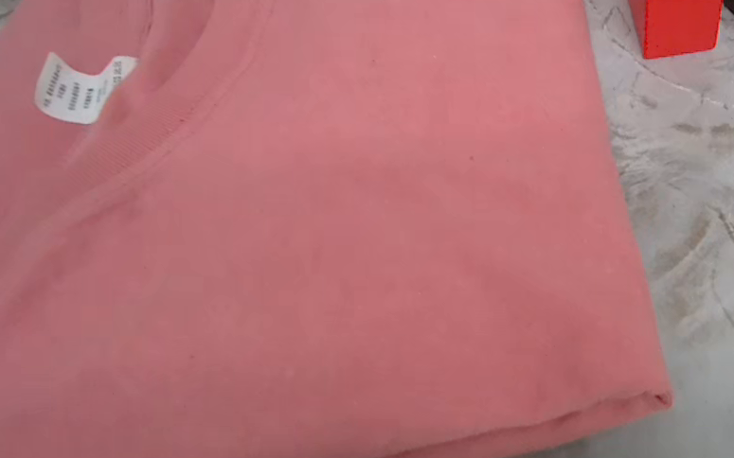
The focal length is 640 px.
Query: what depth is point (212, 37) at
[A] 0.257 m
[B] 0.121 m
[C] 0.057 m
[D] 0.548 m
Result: [A]
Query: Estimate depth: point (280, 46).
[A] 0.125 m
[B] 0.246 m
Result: [B]
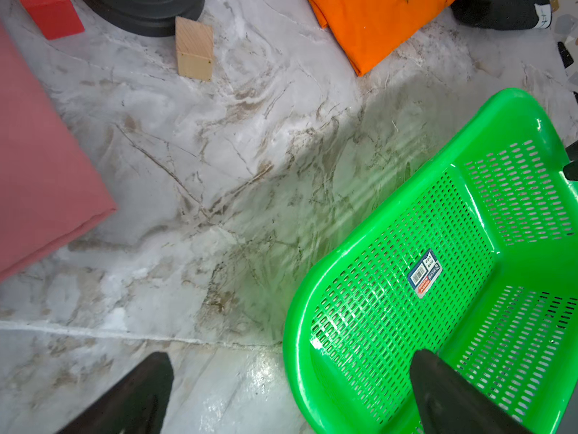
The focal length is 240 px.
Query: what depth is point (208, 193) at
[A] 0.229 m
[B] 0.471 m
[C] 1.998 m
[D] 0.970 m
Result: [A]
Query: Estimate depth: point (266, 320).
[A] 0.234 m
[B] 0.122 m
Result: [A]
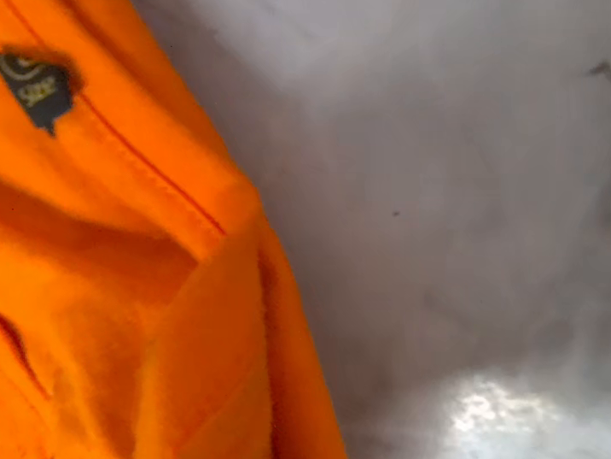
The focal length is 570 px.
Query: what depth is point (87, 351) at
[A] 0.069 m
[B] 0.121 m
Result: [B]
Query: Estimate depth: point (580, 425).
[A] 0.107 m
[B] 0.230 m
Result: [A]
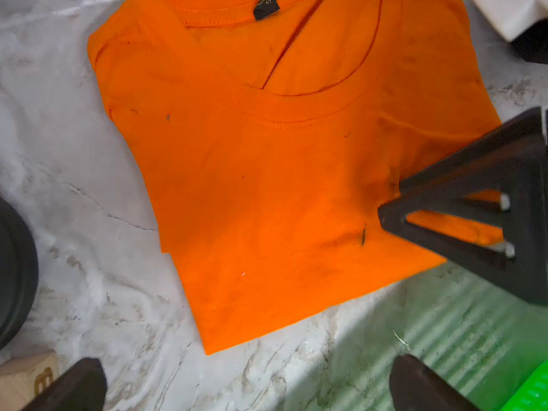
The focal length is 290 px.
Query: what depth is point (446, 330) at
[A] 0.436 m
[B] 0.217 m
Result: [B]
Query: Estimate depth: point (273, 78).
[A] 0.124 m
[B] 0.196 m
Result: [B]
